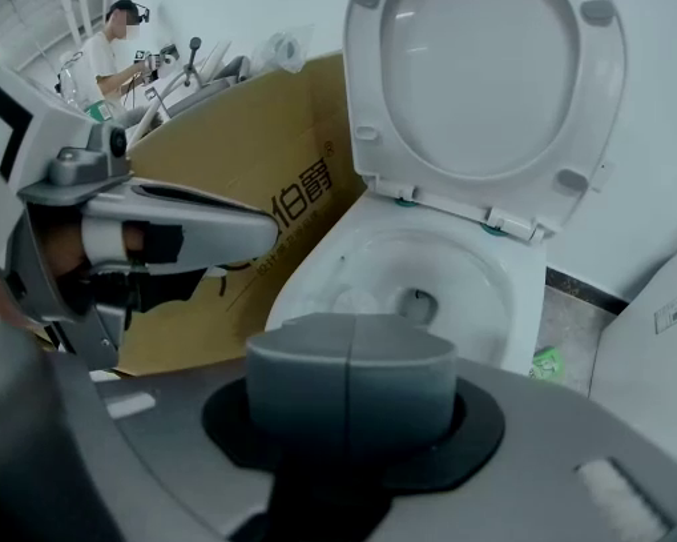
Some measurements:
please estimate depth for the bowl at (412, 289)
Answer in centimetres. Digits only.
46.9
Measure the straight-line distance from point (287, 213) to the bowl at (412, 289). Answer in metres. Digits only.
0.336
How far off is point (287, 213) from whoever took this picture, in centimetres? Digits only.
38.9
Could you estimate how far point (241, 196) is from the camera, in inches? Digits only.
11.9
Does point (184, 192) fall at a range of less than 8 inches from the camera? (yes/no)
yes
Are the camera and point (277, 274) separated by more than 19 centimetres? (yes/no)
yes
